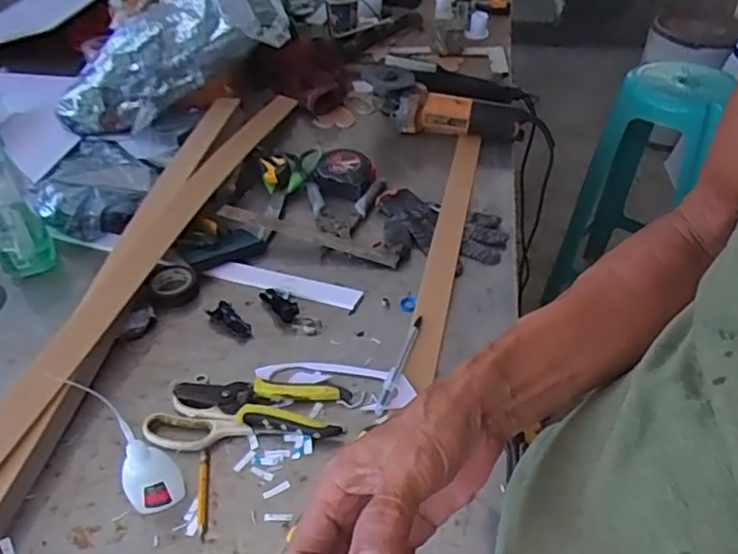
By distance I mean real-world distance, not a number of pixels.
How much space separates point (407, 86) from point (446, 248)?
14.46 inches

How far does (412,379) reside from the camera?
2.095 ft

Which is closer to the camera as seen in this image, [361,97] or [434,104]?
[434,104]

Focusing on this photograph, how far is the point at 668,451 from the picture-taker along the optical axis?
0.268 metres

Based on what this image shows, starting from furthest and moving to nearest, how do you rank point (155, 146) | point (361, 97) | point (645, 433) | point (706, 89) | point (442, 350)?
point (706, 89) → point (361, 97) → point (155, 146) → point (442, 350) → point (645, 433)

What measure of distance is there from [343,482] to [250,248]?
0.551 meters

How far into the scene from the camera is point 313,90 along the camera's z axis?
1134 millimetres

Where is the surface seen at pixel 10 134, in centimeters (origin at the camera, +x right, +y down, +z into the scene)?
(-60.9, -24.2, 111.3)

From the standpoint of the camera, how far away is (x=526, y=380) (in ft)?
1.121

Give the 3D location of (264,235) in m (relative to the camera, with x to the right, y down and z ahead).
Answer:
(-0.141, -0.056, 0.845)

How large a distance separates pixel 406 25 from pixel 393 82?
442mm

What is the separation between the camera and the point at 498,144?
3.517 ft

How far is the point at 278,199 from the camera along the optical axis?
34.95 inches

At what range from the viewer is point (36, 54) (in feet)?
3.927

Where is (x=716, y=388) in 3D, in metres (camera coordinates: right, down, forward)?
(0.152, 0.049, 0.246)

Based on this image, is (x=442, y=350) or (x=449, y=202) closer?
(x=442, y=350)

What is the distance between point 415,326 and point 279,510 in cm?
25.5

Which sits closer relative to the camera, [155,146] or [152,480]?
[152,480]

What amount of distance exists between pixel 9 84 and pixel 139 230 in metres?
0.627

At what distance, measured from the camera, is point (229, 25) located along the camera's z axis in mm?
941

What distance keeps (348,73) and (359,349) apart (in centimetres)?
74.9

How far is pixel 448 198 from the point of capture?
0.906 metres

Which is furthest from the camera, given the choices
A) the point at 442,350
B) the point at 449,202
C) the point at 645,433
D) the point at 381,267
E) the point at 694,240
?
the point at 449,202
